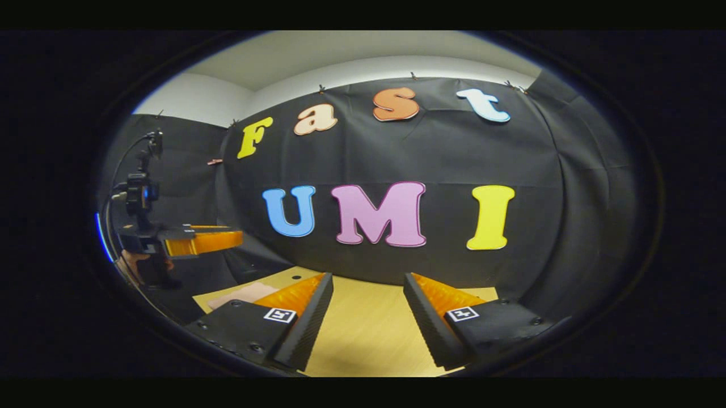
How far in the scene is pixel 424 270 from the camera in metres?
0.649

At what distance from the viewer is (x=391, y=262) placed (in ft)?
2.264

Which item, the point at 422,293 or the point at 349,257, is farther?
the point at 349,257

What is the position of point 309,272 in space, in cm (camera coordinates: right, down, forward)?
(-32.7, 37.9, 95.4)

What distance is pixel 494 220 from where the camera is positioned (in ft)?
1.626

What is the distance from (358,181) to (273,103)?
2.861 feet

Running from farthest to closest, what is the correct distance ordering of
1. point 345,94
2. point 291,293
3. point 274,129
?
point 274,129 > point 345,94 > point 291,293

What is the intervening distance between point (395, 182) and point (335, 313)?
64.5 centimetres

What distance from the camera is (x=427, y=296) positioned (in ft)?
0.330

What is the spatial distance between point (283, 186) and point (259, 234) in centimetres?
39.0

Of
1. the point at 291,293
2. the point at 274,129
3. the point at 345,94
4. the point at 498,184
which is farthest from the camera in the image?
the point at 274,129

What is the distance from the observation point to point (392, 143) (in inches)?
22.79

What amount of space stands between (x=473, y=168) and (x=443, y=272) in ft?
1.578

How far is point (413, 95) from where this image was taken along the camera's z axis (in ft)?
1.638

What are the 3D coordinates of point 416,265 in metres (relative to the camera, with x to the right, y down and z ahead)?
(0.215, 0.222, 0.655)

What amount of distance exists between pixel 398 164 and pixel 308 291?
1.900 feet

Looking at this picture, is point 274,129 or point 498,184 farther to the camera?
point 274,129

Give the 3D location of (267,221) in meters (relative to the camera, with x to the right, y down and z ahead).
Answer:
(-0.558, 0.027, 0.884)

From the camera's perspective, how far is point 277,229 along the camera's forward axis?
87.2 cm

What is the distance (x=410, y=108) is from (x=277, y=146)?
71.4cm

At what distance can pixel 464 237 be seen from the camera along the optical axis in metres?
0.560

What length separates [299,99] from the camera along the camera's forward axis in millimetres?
676

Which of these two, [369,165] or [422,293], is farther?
[369,165]
